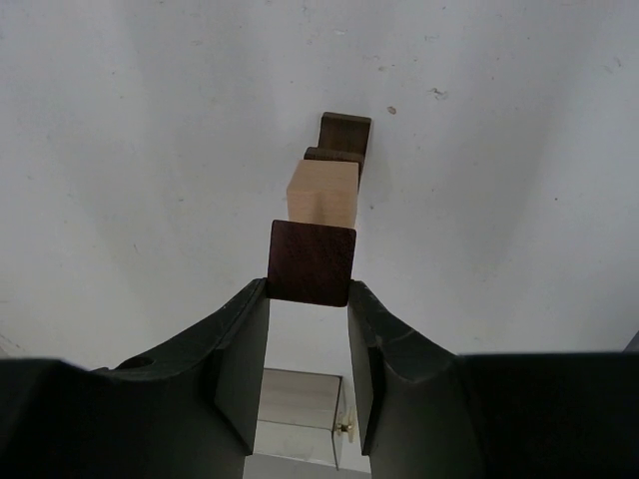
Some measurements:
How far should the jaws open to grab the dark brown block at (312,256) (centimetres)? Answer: 2.9 cm.
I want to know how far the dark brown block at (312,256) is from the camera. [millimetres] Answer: 140 mm.
